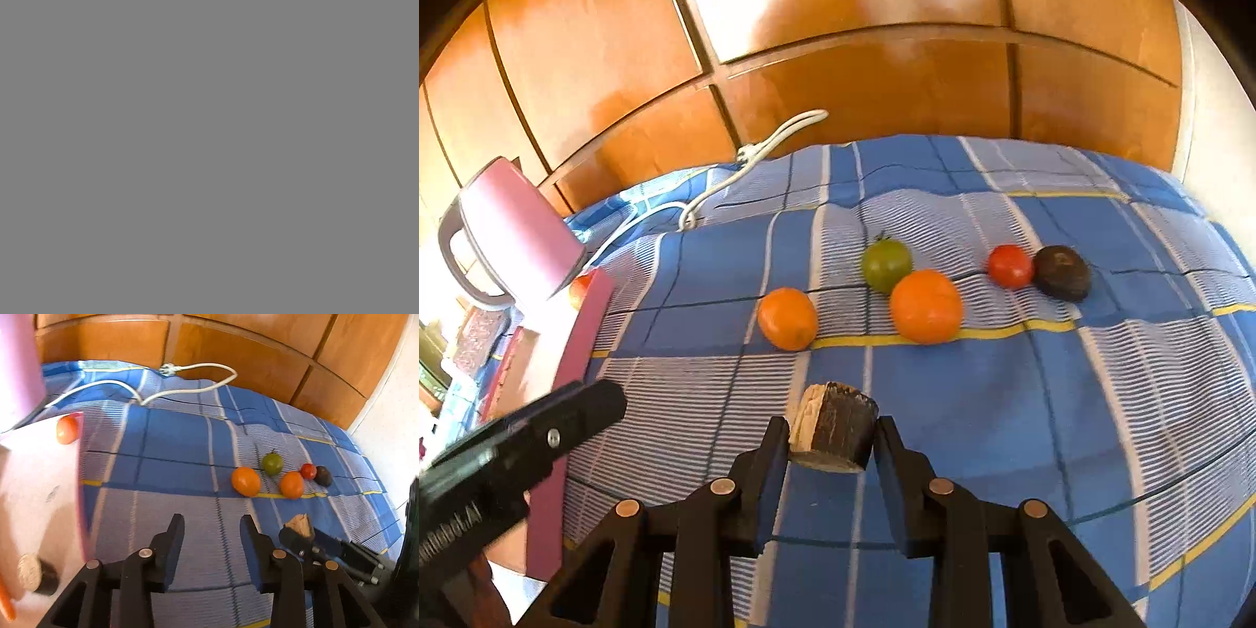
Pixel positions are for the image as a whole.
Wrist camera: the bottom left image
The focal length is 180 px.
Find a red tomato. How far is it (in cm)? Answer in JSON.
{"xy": [309, 471], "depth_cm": 27.2}
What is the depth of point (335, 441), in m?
0.430
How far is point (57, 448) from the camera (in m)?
0.173
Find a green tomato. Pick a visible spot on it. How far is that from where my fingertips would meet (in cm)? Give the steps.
Where the fingertips would meet: pixel (210, 518), depth ≈ 13.1 cm
Green tomato: pixel (272, 464), depth ≈ 24.8 cm
Forward = object depth - fingertip depth = 24.8 - 13.1 = 11.7 cm
Right of the fingertips ≈ 8.9 cm
Down from the fingertips ≈ -4.6 cm
Straight-line distance = sqrt(forward^2 + right^2 + down^2) = sqrt(11.7^2 + 8.9^2 + (-4.6)^2) = 15.4 cm
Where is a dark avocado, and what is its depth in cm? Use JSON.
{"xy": [323, 476], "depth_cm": 27.5}
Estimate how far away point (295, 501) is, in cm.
24.1
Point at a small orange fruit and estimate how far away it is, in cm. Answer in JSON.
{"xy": [66, 429], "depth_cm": 16.6}
